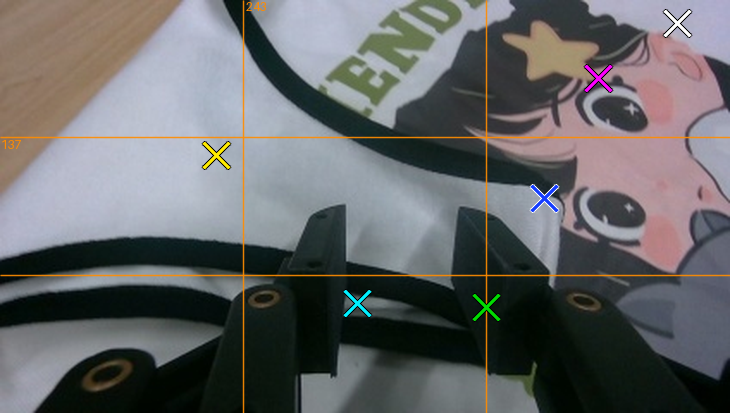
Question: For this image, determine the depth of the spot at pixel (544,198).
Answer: About 112 mm

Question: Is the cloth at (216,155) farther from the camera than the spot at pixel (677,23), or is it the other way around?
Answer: The spot at pixel (677,23)

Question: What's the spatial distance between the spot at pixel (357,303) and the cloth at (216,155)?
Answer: About 61 mm

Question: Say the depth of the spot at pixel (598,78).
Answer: About 147 mm

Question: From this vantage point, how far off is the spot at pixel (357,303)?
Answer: About 92 mm

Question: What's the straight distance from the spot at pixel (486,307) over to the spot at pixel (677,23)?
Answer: About 170 mm

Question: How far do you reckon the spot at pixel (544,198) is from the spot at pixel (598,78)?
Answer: About 72 mm

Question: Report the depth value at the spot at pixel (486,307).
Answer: About 76 mm

